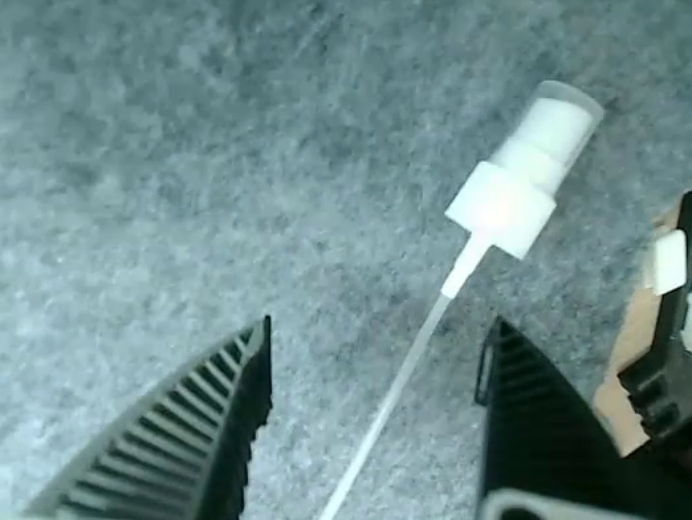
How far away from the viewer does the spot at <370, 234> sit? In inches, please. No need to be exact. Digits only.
6
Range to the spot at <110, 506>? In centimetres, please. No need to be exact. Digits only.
8
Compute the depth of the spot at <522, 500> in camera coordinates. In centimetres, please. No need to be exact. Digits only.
8
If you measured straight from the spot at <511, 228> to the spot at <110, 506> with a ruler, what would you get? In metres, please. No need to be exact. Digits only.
0.11
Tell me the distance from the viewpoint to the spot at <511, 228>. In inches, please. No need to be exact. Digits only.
6
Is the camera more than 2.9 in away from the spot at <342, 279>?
Yes.
